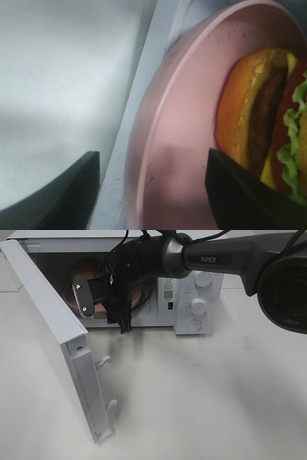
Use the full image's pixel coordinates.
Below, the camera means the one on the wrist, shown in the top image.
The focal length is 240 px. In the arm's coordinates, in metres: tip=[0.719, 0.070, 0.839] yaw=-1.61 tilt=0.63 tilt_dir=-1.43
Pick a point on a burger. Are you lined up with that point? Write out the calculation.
Burger: pixel (259, 120)
Spot straight below the gripper: (88, 122)
Error right in the image: about 0.111 m
Error up in the image: about 0.002 m
Image right, in the arm's axes = (cos(yaw), sin(yaw)) = (cos(-1.61), sin(-1.61)) = (-0.039, -0.999)
Image up, in the arm's axes = (-sin(yaw), cos(yaw)) = (0.999, -0.039)
Move = error right * image right + error up * image up = 0.111 * (-0.039, -0.999) + 0.002 * (0.999, -0.039) = (-0.002, -0.111) m
Target = tip + move = (0.719, 0.070) + (-0.002, -0.111) = (0.717, -0.041) m
Distance to move = sqrt((-0.002)^2 + (-0.111)^2) = 0.111 m
Lined up (within 0.02 m)? 0.111 >= 0.02, so no
